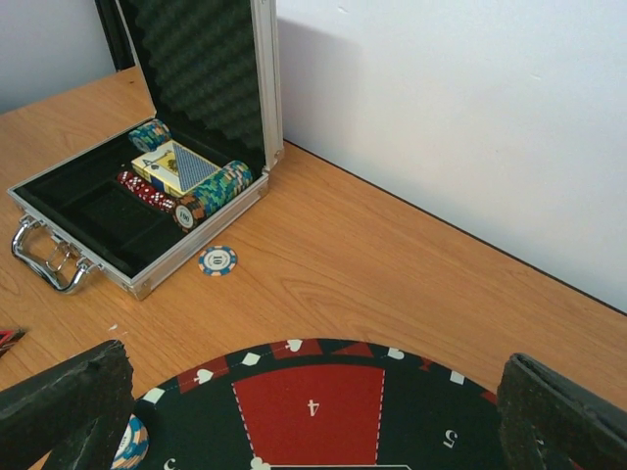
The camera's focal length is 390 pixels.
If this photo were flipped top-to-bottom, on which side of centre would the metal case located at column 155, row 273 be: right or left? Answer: left
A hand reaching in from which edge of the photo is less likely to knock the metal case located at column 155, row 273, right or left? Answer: right
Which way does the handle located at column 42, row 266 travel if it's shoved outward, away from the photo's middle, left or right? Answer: left
